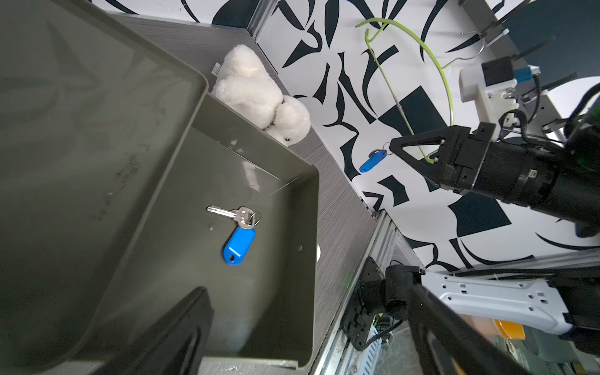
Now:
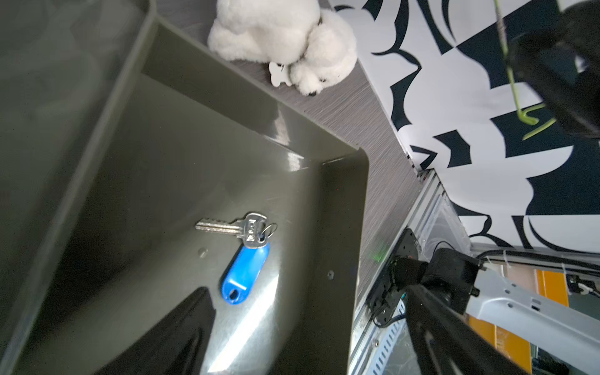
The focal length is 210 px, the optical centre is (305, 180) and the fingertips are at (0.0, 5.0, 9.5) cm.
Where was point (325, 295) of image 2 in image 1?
[297, 264]
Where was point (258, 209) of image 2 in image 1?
[247, 205]
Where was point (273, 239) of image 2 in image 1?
[258, 227]
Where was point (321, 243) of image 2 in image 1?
[292, 233]
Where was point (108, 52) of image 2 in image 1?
[180, 111]
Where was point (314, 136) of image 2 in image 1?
[284, 159]
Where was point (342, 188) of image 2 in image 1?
[302, 195]
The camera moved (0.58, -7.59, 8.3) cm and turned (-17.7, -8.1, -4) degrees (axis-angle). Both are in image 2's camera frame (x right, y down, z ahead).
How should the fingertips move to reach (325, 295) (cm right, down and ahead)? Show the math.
In image 1: (297, 264)
Lens distortion: small
Without the rotation = (297, 264) rotated by (17.7, 8.1, 4) degrees = (323, 195)
Parallax in y = 195 − 295 = -100 px
Pixels from centre = 195 − 180 = 15 px
Depth = (focal length × move down − pixels from centre × move ahead) / parallax = (210 × (-7.59) − 15 × 8.3) / (-100) = (-1593.9 − 124.5) / (-100) = -1718.4 / (-100) = 17.2 cm
Right of the camera ≈ 1.6 cm
Down from the camera ≈ 8.8 cm
Offset = (right, down, depth) − fingertips = (1.6, 8.8, 17.2) − (0.0, 5.0, 9.5) = (1.6, 3.8, 7.7) cm
Would the fingertips close on that exact spot? no
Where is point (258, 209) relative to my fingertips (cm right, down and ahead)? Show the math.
In image 1: (247, 205)
Lens distortion: small
Without the rotation = (247, 205) rotated by (17.7, 8.1, 4) degrees = (278, 137)
Parallax in y = 137 − 209 = -72 px
Pixels from centre = 137 − 180 = -43 px
Depth = (focal length × move down − pixels from centre × move ahead) / parallax = (210 × (-7.59) − (-43) × 8.3) / (-72) = (-1593.9 − (-356.9)) / (-72) = -1237 / (-72) = 17.2 cm
Right of the camera ≈ -3.8 cm
Down from the camera ≈ 2.2 cm
Offset = (right, down, depth) − fingertips = (-3.8, 2.2, 17.2) − (0.0, 5.0, 9.5) = (-3.8, -2.8, 7.7) cm
Would the fingertips close on that exact spot? no
